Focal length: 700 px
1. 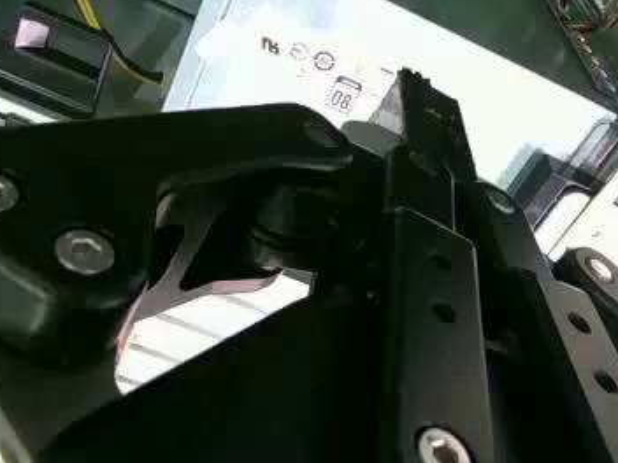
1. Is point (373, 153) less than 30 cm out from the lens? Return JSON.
{"result": true}
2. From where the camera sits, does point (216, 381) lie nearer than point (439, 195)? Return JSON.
{"result": true}
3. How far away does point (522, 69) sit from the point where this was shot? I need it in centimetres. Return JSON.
{"result_cm": 20.8}
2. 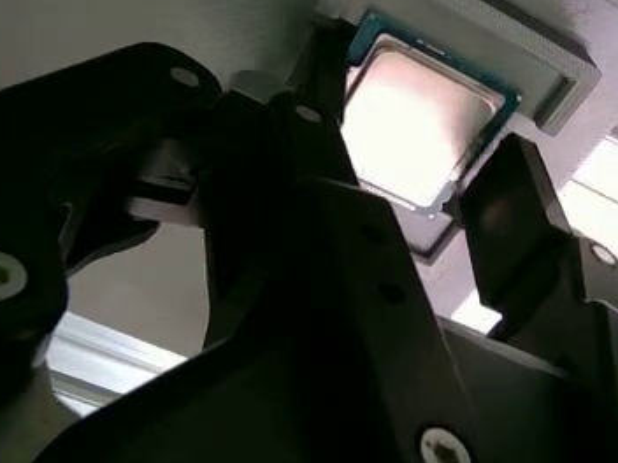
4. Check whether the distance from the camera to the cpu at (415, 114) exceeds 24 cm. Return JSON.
{"result": false}
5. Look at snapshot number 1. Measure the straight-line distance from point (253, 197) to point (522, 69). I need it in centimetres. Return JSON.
{"result_cm": 12.9}
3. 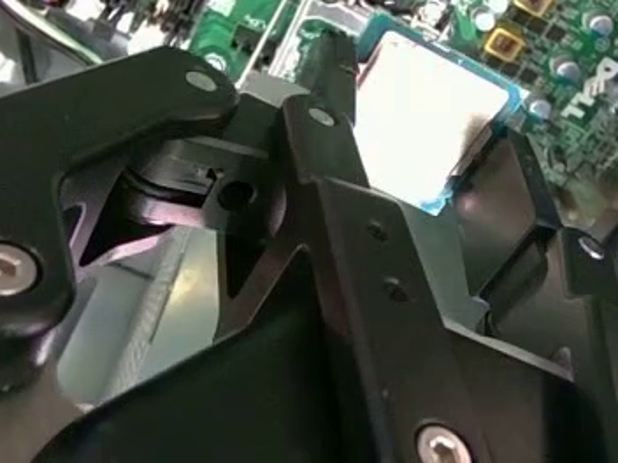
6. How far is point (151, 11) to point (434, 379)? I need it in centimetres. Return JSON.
{"result_cm": 18.9}
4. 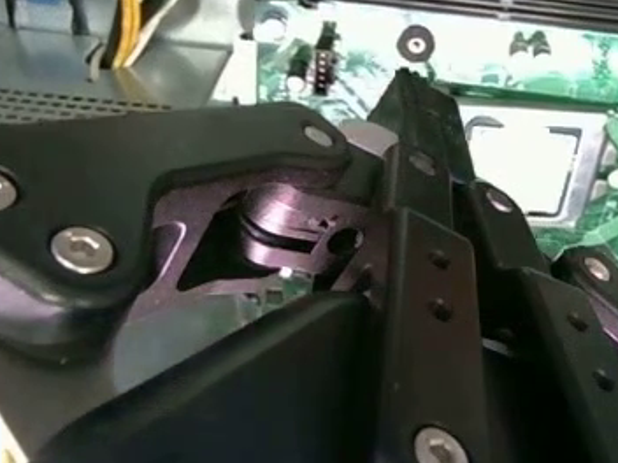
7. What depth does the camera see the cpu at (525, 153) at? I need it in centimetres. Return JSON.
{"result_cm": 21.9}
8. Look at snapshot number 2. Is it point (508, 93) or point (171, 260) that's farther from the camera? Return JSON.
{"result": "point (171, 260)"}
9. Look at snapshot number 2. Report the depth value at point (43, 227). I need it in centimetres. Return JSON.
{"result_cm": 8.0}
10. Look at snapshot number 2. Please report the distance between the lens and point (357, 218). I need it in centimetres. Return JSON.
{"result_cm": 9.5}
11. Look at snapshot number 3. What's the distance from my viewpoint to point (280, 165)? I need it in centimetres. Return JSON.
{"result_cm": 10.7}
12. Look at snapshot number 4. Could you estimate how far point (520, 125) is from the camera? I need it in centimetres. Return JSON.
{"result_cm": 21.3}
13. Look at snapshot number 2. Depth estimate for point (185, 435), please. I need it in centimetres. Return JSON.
{"result_cm": 6.7}
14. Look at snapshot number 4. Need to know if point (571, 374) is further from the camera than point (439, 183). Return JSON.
{"result": false}
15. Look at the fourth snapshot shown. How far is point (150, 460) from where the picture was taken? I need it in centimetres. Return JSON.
{"result_cm": 6.2}
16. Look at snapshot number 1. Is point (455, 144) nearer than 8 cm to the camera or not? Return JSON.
{"result": false}
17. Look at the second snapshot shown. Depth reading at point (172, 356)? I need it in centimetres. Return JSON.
{"result_cm": 22.1}
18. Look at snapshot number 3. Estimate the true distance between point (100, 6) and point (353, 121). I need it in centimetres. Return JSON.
{"result_cm": 13.3}
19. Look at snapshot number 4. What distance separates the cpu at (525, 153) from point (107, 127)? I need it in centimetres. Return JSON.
{"result_cm": 15.9}
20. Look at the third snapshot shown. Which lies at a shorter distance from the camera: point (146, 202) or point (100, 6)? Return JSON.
{"result": "point (146, 202)"}
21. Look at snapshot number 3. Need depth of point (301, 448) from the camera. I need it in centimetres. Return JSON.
{"result_cm": 6.8}
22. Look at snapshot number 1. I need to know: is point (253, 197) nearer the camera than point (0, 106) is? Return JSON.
{"result": true}
